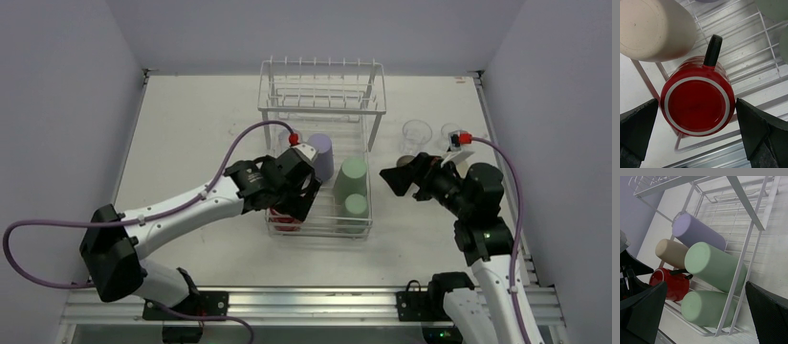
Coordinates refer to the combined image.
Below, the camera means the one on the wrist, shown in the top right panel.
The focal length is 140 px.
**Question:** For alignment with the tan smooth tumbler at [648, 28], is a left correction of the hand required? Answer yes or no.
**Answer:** Yes

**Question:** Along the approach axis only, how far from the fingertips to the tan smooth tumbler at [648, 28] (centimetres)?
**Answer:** The tan smooth tumbler at [648, 28] is 2.0 centimetres ahead.

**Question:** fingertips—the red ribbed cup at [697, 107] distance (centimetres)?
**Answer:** Approximately 0.8 centimetres.

